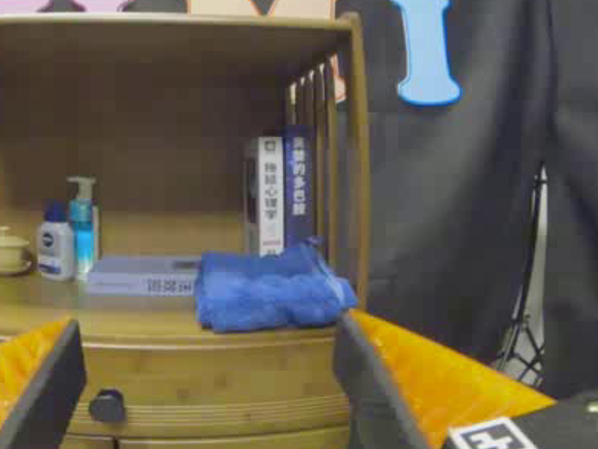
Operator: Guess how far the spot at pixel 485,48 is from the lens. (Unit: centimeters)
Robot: around 106.9 cm
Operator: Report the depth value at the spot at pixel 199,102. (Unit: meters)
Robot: around 0.836 m
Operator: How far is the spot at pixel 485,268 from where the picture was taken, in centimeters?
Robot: around 117.8 cm
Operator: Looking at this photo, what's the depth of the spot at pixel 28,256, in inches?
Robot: around 30.5 in
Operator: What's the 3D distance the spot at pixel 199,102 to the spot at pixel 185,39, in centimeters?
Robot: around 28.7 cm
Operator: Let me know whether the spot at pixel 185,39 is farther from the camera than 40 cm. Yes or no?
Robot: yes
